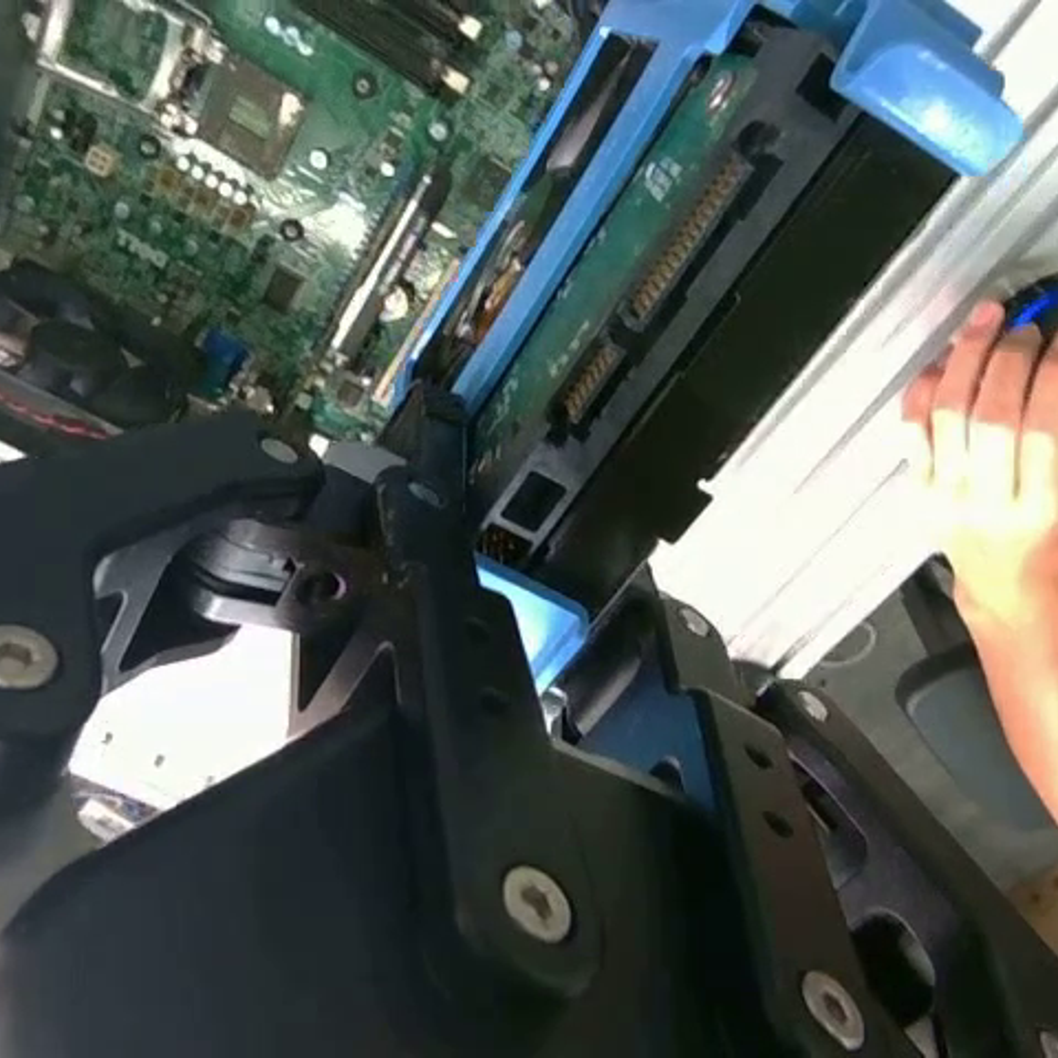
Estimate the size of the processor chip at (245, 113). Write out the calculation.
Real size ≈ 4.2 cm
Edge pixels: (207, 91), (291, 139)
Size in the image = √((291 - 207)² + (139 - 91)²) = 97 px
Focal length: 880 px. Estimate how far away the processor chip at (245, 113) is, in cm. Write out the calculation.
Depth = focal length · real size / size in the image = 880 · 4.2 / 97 = 38.1 cm
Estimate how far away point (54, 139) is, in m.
0.41
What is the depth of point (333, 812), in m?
0.07
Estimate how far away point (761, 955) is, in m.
0.07
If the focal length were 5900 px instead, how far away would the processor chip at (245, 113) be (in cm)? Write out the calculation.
Depth = focal length · real size / size in the image = 5900 · 4.2 / 97 = 255.5 cm
